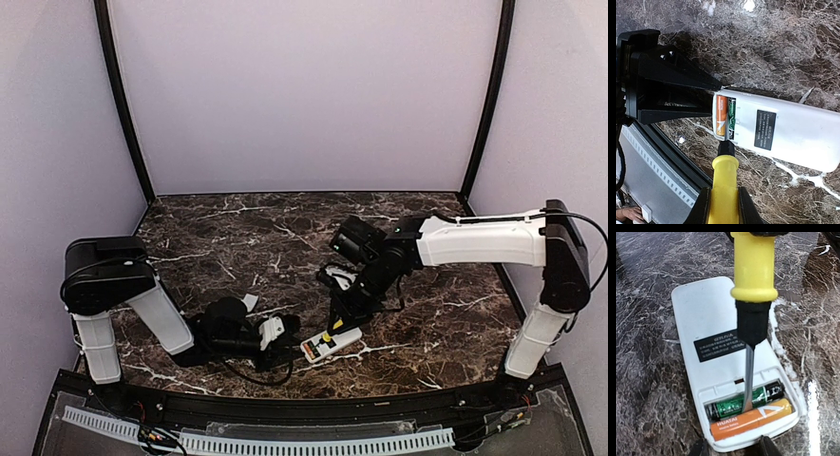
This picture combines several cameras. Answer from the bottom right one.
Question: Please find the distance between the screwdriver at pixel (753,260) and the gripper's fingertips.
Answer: 3.4 inches

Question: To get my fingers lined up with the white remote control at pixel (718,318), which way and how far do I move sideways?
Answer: 0.4 inches to the left

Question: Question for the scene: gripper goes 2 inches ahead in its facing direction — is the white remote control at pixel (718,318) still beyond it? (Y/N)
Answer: Y

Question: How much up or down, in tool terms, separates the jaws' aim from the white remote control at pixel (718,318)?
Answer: 1.9 inches up

